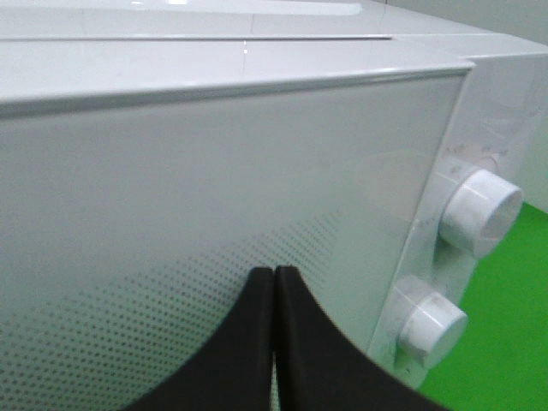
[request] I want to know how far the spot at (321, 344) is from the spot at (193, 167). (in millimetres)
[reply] approx 45 millimetres
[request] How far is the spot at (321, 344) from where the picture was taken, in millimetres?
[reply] The depth is 78 millimetres.
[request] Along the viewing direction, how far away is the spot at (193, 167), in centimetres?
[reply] Roughly 9.2 centimetres.
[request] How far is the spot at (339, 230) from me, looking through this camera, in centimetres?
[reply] The depth is 14.0 centimetres.
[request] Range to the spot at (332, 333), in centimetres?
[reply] It's 8.3 centimetres away.
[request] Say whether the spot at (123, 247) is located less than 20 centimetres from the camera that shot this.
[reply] Yes
